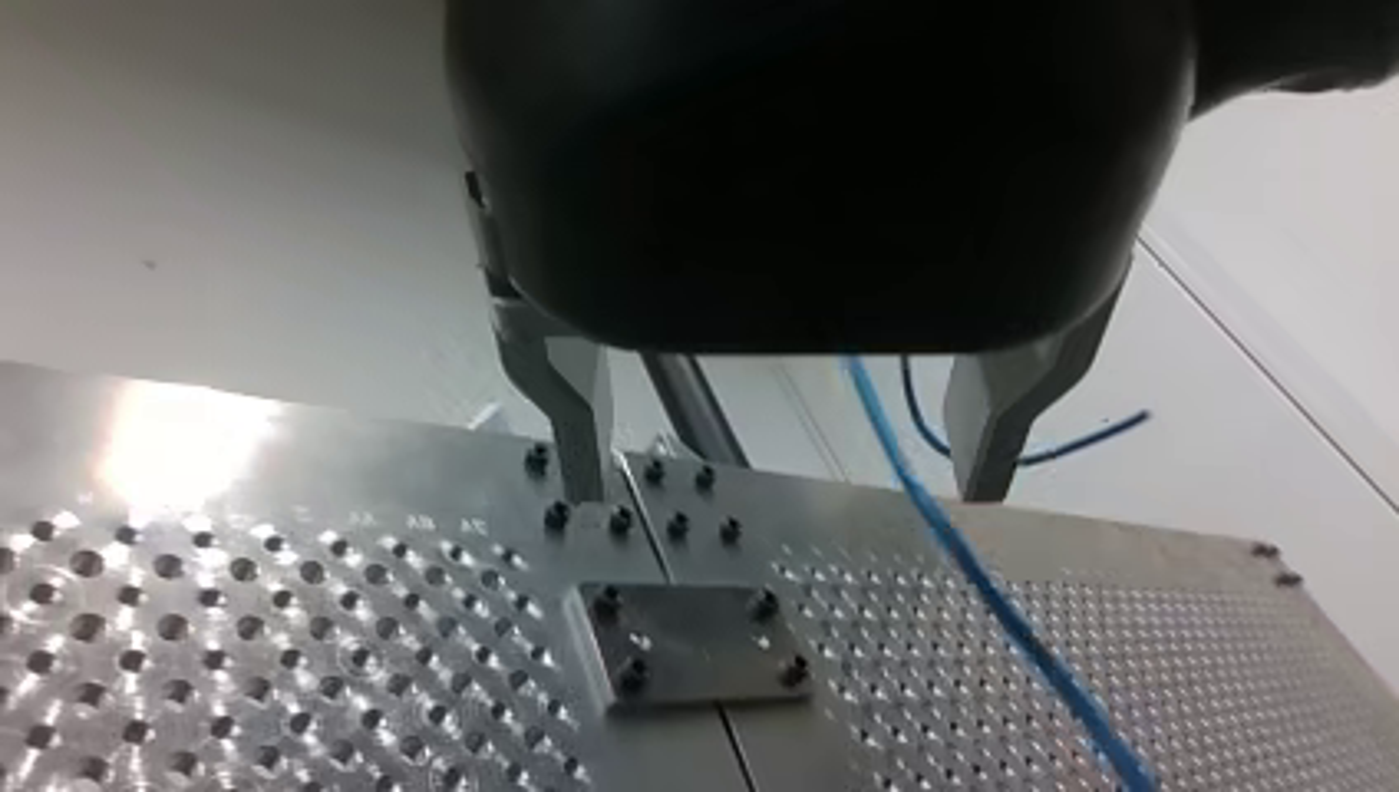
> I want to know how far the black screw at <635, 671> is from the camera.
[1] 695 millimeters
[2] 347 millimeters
2
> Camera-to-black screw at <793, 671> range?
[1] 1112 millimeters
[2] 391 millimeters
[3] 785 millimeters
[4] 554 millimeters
2
